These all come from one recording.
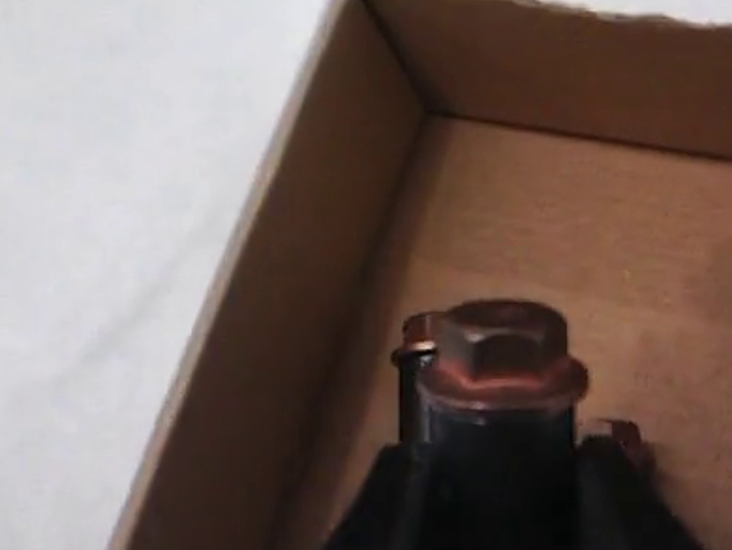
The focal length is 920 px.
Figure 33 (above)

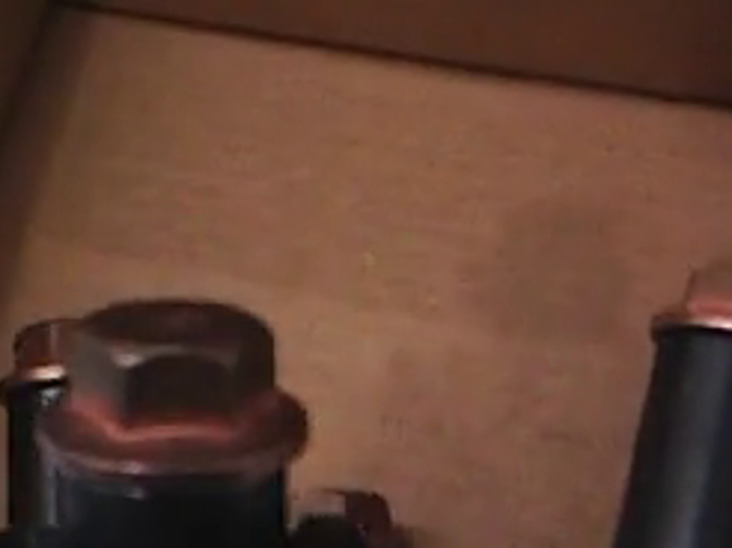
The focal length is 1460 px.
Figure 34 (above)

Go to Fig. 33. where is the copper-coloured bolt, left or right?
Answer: Right.
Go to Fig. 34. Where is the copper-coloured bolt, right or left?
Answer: Left.
